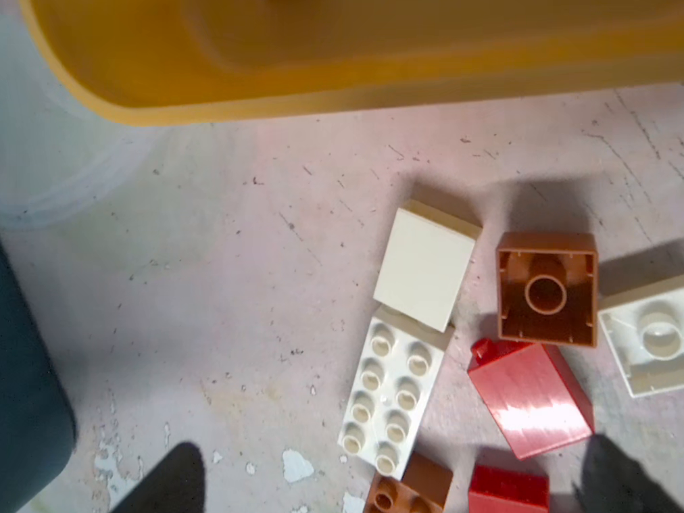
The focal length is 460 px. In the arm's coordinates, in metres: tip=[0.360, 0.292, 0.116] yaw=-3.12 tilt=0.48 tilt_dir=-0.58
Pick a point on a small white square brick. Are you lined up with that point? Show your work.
Small white square brick: at (430, 242)
Going straight down, the gripper lands at: (480, 279)
Offset right in the picture ≈ -0.017 m
Offset up in the picture ≈ 0.017 m
Picture right, in the arm's axes = (cos(yaw), sin(yaw)) = (cos(-3.12), sin(-3.12)) = (-1.000, -0.022)
Picture up, in the arm's axes = (-sin(yaw), cos(yaw)) = (0.022, -1.000)
Move = offset right × picture right + offset up × picture up = -0.017 × (-1.000, -0.022) + 0.017 × (0.022, -1.000) = (0.017, -0.017) m
Goal = tip + move = (0.360, 0.292) + (0.017, -0.017) = (0.377, 0.275) m
Distance to move = √(0.017² + (-0.017)²) = 0.024 m
Lined up (within 0.02 m)? 0.024 ≥ 0.02, so no
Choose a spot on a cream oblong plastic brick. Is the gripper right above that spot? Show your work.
Cream oblong plastic brick: at (655, 322)
Going straight down, the gripper lands at: (480, 279)
Offset right in the picture ≈ 0.061 m
Offset up in the picture ≈ 0.000 m
Picture right, in the arm's axes = (cos(yaw), sin(yaw)) = (cos(-3.12), sin(-3.12)) = (-1.000, -0.022)
Picture up, in the arm's axes = (-sin(yaw), cos(yaw)) = (0.022, -1.000)
Move = offset right × picture right + offset up × picture up = 0.061 × (-1.000, -0.022) + 0.000 × (0.022, -1.000) = (-0.061, -0.001) m
Goal = tip + move = (0.360, 0.292) + (-0.061, -0.001) = (0.299, 0.291) m
Distance to move = √((-0.061)² + (-0.001)²) = 0.061 m
Lined up (within 0.02 m)? 0.061 ≥ 0.02, so no
